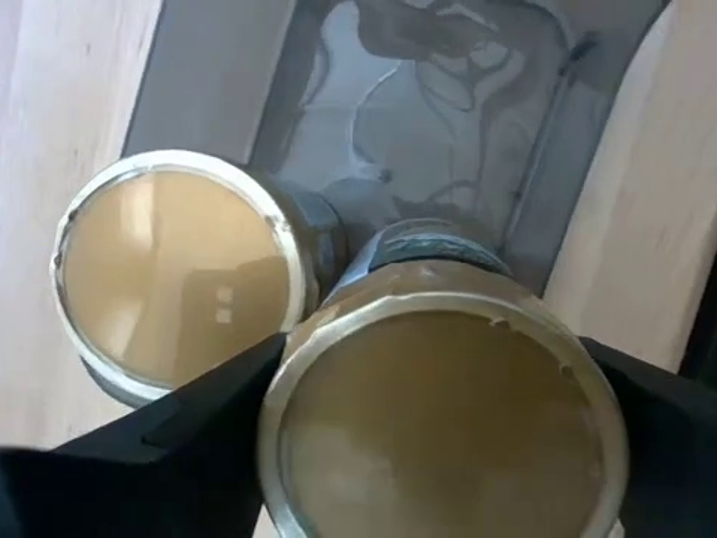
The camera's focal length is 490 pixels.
[request] So how far away from us is the spot at column 42, row 169 in this picture? Measure in m. Reply in plain English.
[reply] Estimated at 0.220 m.
[request] distance from camera to the spot at column 145, row 24? Measure in m. Reply in plain English.
[reply] I'd estimate 0.210 m.
[request] How far does the spot at column 115, row 271 lie from the point of view of this shot? Measure in m. Reply in plain English.
[reply] Somewhere near 0.101 m.
